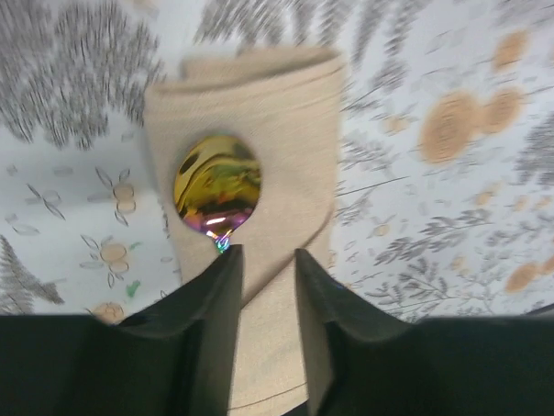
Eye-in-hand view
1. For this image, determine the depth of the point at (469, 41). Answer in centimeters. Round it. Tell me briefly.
In this image, the depth of the point at (469, 41) is roughly 20 cm.
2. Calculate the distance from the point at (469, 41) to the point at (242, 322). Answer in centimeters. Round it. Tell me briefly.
Going straight from the point at (469, 41) to the point at (242, 322) covers 21 cm.
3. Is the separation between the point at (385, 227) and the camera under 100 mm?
no
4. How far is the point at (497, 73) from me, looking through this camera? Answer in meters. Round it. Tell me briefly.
The depth of the point at (497, 73) is 0.22 m.
